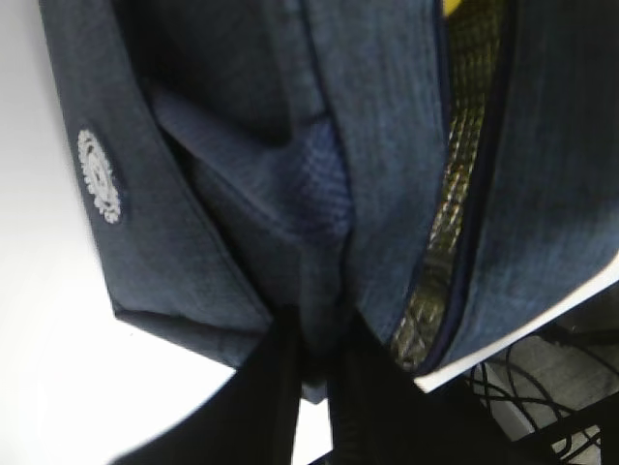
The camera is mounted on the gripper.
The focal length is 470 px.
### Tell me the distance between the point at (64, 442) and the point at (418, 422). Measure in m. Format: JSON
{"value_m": 0.212}

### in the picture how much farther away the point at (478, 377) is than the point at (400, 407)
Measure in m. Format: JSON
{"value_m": 0.544}

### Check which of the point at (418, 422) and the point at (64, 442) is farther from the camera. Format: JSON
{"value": "point at (64, 442)"}

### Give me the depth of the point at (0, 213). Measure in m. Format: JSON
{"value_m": 0.201}

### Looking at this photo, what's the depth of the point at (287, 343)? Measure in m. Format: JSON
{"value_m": 0.095}

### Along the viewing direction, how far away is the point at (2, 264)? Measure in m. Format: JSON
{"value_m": 0.204}

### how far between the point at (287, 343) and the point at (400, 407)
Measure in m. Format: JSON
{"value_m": 0.028}

